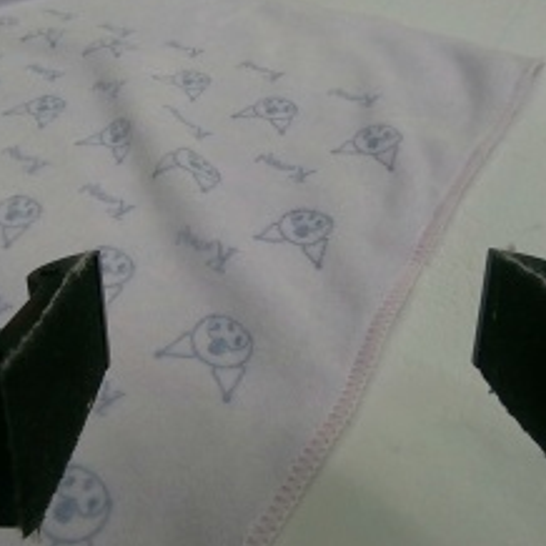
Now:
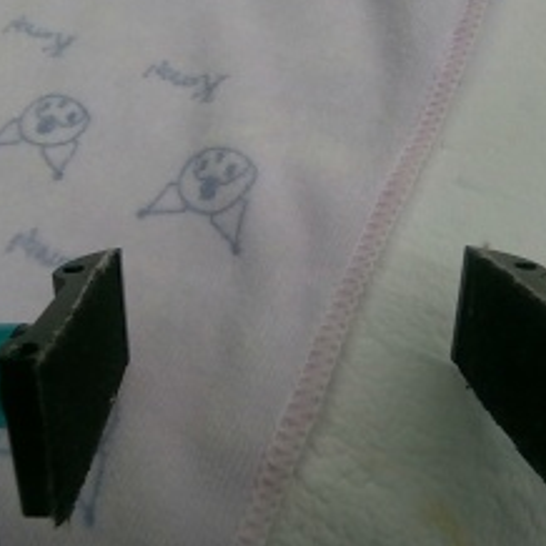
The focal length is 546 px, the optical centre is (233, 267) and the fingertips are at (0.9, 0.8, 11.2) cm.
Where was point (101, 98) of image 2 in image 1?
[303, 101]
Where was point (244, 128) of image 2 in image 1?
[393, 118]
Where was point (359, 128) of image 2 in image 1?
[457, 125]
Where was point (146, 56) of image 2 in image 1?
[328, 85]
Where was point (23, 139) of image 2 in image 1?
[257, 114]
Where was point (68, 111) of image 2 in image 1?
[284, 104]
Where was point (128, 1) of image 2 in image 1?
[314, 59]
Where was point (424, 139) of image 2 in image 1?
[494, 132]
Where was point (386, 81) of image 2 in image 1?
[473, 105]
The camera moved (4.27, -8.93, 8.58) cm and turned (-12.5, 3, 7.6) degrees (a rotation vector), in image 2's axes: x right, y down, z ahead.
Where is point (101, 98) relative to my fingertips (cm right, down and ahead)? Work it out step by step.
Same point in image 1: (303, 101)
Lens distortion: small
Without the rotation = (303, 101) rotated by (12.5, -3, -7.6) degrees = (247, -46)
Disparity in x = 247 - 101 = 146 px
Pixels from centre = 247 - 233 = 14 px
Depth = (focal length * move right - pixels from centre * move ahead) / disparity = (546 * 4.27 - 14 * 8.58) / 146 = (2331.42 - 120.12) / 146 = 2211.3 / 146 = 15.1 cm
Right of the camera = (x - centre x) * depth / focal length = (101 - 233) * 15.1 / 546 = -3.7 cm
Down from the camera = (y - centre y) * depth / focal length = (98 - 267) * 15.1 / 546 = -4.7 cm
Offset = (right, down, depth) - fingertips = (-3.7, -4.7, 15.1) - (0.9, 0.8, 11.2) = (-4.6, -5.5, 3.9) cm
If I closed now, would that point be between the fingertips? no
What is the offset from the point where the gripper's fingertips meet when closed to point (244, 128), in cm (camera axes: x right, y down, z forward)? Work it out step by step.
Same point in image 1: (393, 118)
Lens distortion: small
Without the rotation = (393, 118) rotated by (12.5, -3, -7.6) degrees = (345, -37)
Disparity in y = -37 - 128 = -165 px
Pixels from centre = -37 - 267 = -304 px
Depth = (focal length * move down - pixels from centre * move ahead) / disparity = (546 * (-8.93) - (-304) * 8.58) / (-165) = (-4875.78 - (-2608.32)) / (-165) = -2267.46 / (-165) = 13.7 cm
Right of the camera = (x - centre x) * depth / focal length = (244 - 233) * 13.7 / 546 = 0.3 cm
Down from the camera = (y - centre y) * depth / focal length = (128 - 267) * 13.7 / 546 = -3.5 cm
Offset = (right, down, depth) - fingertips = (0.3, -3.5, 13.7) - (0.9, 0.8, 11.2) = (-0.6, -4.3, 2.5) cm
If I closed now, would that point be between the fingertips? no
